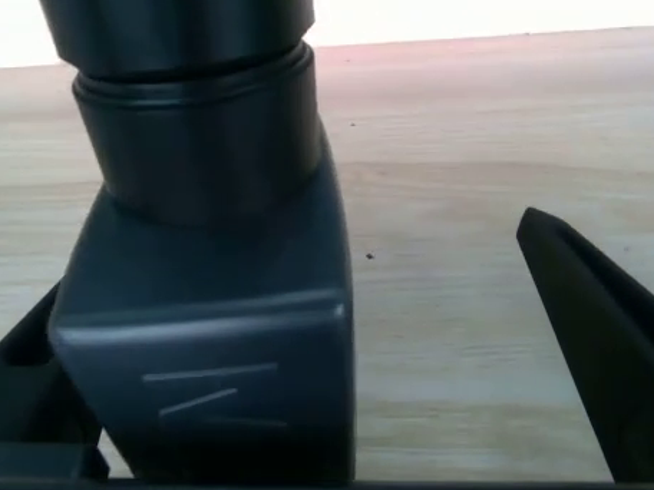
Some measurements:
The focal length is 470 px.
does the spot at column 207, row 301 sit further than 3 cm away from the lens
Write 1 for yes and 0 for no.
1
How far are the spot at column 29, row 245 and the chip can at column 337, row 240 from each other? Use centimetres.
I can't see the chip can here.
Is it the case that the spot at column 600, row 59 is closer to the camera than the spot at column 600, row 341? Write 1 for yes and 0 for no.
0
